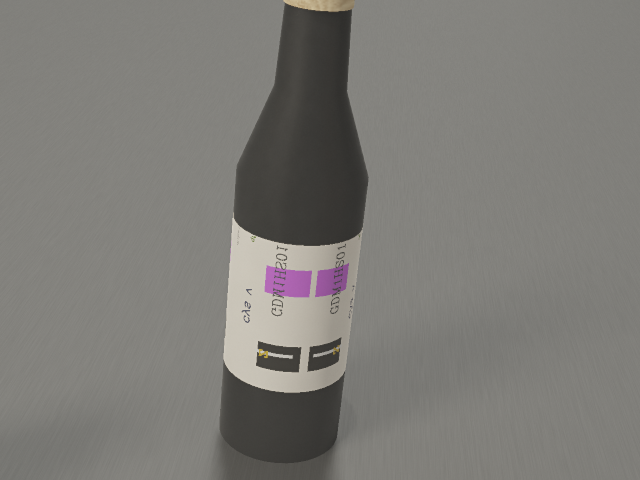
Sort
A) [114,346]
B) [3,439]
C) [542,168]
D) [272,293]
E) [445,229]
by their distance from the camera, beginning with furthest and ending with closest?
[542,168] > [445,229] > [114,346] > [3,439] > [272,293]

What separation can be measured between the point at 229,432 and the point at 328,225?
12.3 centimetres

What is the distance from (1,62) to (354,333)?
0.62m

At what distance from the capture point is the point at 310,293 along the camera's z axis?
462 millimetres

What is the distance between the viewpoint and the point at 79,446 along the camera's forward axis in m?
0.49

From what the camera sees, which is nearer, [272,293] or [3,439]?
[272,293]

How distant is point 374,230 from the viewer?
0.77 meters

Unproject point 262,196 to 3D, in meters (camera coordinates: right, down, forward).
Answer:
(-0.025, -0.019, 0.447)

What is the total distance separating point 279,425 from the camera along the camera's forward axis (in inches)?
19.25

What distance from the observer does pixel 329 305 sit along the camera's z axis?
469mm

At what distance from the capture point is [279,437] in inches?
19.36

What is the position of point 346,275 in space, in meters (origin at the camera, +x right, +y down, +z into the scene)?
(0.012, 0.016, 0.470)

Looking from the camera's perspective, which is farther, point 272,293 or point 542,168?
point 542,168

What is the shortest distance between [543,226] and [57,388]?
418 mm

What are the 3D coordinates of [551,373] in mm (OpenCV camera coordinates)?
(134, 77, 601)

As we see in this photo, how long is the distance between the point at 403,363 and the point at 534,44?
90.3 cm

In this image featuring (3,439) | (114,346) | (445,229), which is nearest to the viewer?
(3,439)

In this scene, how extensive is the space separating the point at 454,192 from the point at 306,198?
0.43m

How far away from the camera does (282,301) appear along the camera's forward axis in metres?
0.46

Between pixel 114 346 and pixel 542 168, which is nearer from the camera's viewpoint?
pixel 114 346

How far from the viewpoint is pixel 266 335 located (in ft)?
1.55

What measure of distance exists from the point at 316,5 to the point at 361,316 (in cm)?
26.2

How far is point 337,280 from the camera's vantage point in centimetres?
46.6
